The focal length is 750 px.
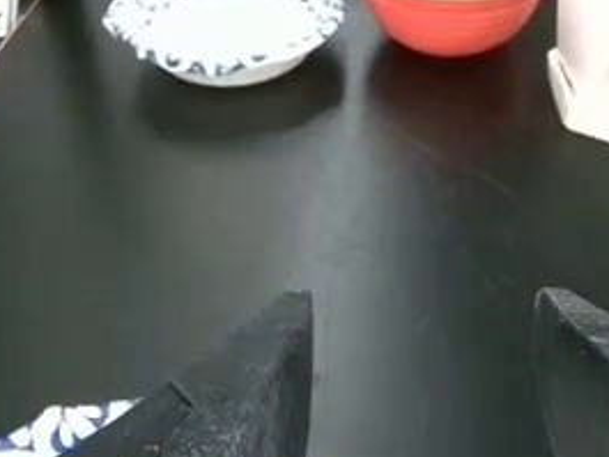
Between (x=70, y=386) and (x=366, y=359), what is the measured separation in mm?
148

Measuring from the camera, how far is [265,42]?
60.5cm

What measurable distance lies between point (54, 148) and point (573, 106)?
0.358 meters

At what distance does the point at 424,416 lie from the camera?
13.95 inches

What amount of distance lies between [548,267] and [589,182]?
0.084m

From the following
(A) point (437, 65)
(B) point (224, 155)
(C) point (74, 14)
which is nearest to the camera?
(B) point (224, 155)

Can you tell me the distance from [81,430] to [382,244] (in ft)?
0.637

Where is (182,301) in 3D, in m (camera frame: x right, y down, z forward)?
(-0.065, 0.040, 0.419)

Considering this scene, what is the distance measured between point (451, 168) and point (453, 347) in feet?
0.475

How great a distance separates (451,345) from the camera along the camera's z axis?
1.256 ft

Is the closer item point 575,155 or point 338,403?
point 338,403

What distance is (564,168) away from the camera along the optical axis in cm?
47.6

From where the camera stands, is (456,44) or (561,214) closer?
(561,214)

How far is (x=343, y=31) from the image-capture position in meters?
0.621

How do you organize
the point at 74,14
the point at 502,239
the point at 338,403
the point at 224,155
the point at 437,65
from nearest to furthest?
the point at 338,403 < the point at 502,239 < the point at 224,155 < the point at 437,65 < the point at 74,14

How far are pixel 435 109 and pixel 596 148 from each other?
11.6 cm

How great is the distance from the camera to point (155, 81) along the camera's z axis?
585 mm

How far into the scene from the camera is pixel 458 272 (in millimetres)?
418

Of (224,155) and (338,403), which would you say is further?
(224,155)

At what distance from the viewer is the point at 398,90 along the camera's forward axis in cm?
55.2

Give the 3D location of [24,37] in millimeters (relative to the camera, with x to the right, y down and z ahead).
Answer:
(-233, -160, 645)

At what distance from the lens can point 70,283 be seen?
437 millimetres

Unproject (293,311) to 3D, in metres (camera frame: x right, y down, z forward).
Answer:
(-0.001, 0.011, 0.098)
